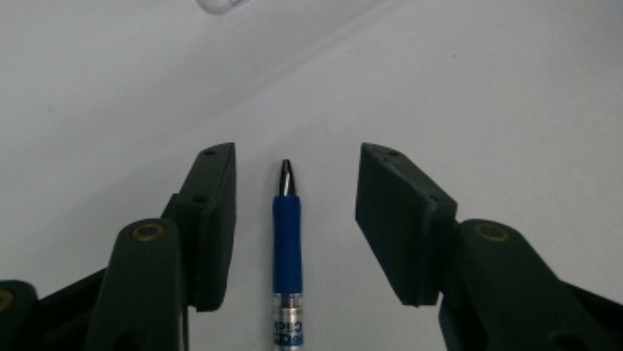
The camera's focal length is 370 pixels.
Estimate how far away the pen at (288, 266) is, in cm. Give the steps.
Physical size ≈ 1.1 cm
Edges: (272, 266), (300, 266)
Size in pixels = 300 − 272 = 28 px
Distance from the camera = focal length × physical size ÷ size in pixels = 370 × 1.1 ÷ 28 = 14.5 cm
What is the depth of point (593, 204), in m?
0.176
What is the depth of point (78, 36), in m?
0.164
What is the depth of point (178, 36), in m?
0.169
